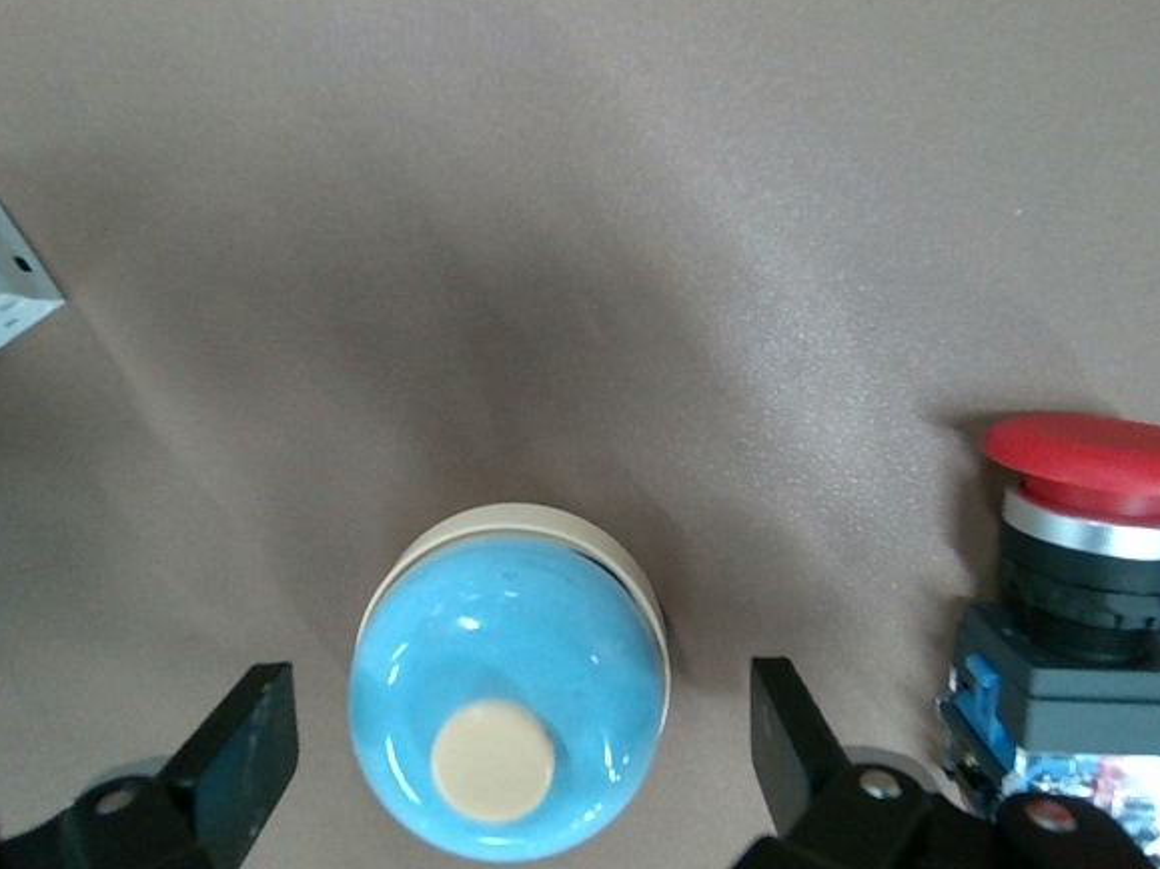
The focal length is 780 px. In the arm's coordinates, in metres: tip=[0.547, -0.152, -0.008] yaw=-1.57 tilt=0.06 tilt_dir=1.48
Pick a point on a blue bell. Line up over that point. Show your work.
Blue bell: pixel (509, 689)
Spot straight below the gripper: (522, 673)
Gap right in the picture ≈ 0.003 m
Gap up in the picture ≈ 0.015 m (measured in the arm's xy plane; from this camera angle, the point appears below the landing spot)
Picture right, in the arm's axes = (cos(yaw), sin(yaw)) = (cos(-1.57), sin(-1.57)) = (0.001, -1.000)
Picture up, in the arm's axes = (-sin(yaw), cos(yaw)) = (1.000, 0.001)
Move = gap right × picture right + gap up × picture up = 0.003 × (0.001, -1.000) + 0.015 × (1.000, 0.001) = (0.015, -0.003) m
New position = tip + move = (0.547, -0.152) + (0.015, -0.003) = (0.562, -0.155) m
Distance to move = √(0.015² + (-0.003)²) = 0.015 m
Already lined up (within 0.02 m)? 0.015 < 0.02, so yes
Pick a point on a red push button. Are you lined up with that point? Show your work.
Red push button: pixel (1090, 547)
Spot straight below the gripper: (522, 673)
Gap right in the picture ≈ 0.097 m
Gap up in the picture ≈ 0.037 m
Picture right, in the arm's axes = (cos(yaw), sin(yaw)) = (cos(-1.57), sin(-1.57)) = (0.001, -1.000)
Picture up, in the arm's axes = (-sin(yaw), cos(yaw)) = (1.000, 0.001)
Move = gap right × picture right + gap up × picture up = 0.097 × (0.001, -1.000) + 0.037 × (1.000, 0.001) = (0.037, -0.097) m
New position = tip + move = (0.547, -0.152) + (0.037, -0.097) = (0.584, -0.249) m
Distance to move = √(0.037² + (-0.097)²) = 0.104 m
Lined up (within 0.02 m)? 0.104 ≥ 0.02, so no
